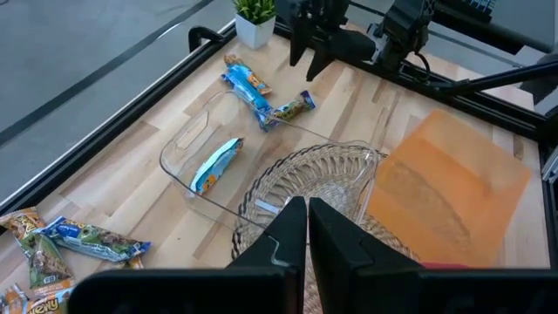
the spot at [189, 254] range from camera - 38 cm
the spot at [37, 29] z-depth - 187 cm
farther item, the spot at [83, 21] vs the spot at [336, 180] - The spot at [83, 21]
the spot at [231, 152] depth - 46 cm
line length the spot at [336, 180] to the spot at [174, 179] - 26 cm
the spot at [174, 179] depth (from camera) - 44 cm
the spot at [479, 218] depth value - 47 cm
